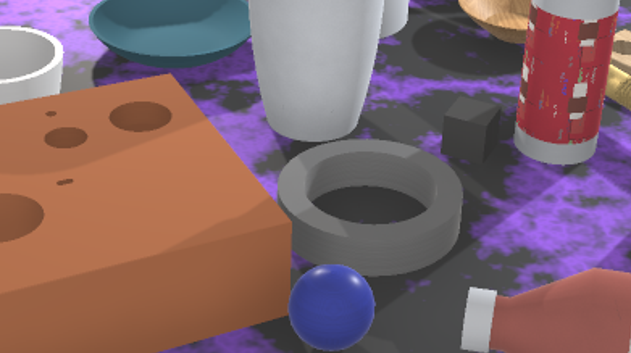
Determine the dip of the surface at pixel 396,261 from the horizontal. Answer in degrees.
90

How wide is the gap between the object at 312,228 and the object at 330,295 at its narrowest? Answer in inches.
1.4

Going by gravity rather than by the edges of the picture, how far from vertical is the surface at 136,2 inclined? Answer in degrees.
40

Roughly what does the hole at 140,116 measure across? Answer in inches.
1.3

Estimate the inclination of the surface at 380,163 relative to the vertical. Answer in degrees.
0

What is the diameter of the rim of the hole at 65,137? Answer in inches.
0.9

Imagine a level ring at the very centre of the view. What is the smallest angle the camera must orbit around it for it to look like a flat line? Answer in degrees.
32

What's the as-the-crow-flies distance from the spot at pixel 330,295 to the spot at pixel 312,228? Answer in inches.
3.2

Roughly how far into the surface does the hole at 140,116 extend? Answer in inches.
0.6

